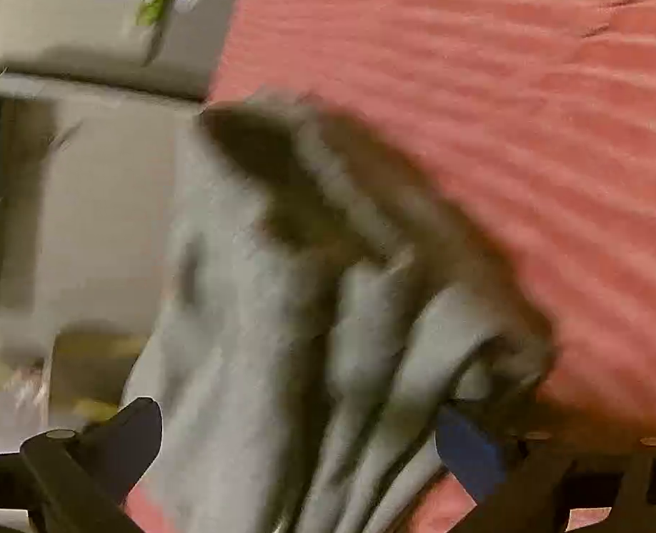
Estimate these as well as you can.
- Camera distance of the spread at (611, 83) in centimetres? Digits only.
= 14.1
- Measured from the camera, is pixel (33, 4) farther than pixel (549, 409)?
= yep
- Which one is closer to the lens, pixel (319, 24) or pixel (652, 188), in this image?
= pixel (652, 188)
